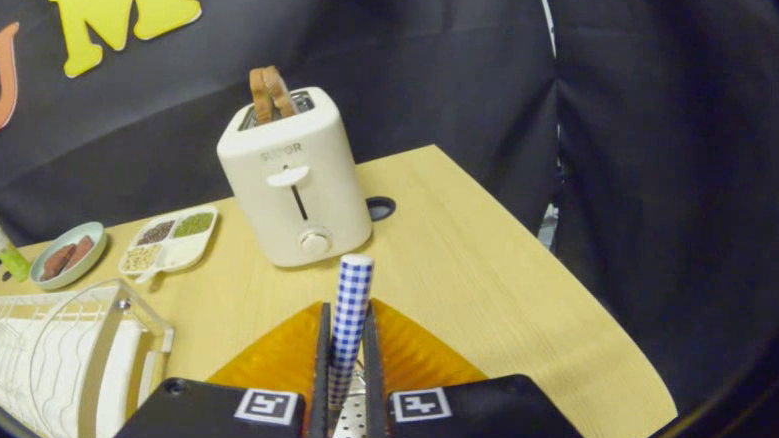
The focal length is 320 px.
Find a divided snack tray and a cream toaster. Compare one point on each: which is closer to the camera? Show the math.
Divided snack tray: pixel (172, 238), depth ≈ 42.1 cm
Cream toaster: pixel (287, 163), depth ≈ 26.7 cm
Comparison: 26.7 < 42.1
Closer to the camera: cream toaster
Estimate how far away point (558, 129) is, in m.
0.641
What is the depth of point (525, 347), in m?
0.183
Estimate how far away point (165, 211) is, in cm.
60.5
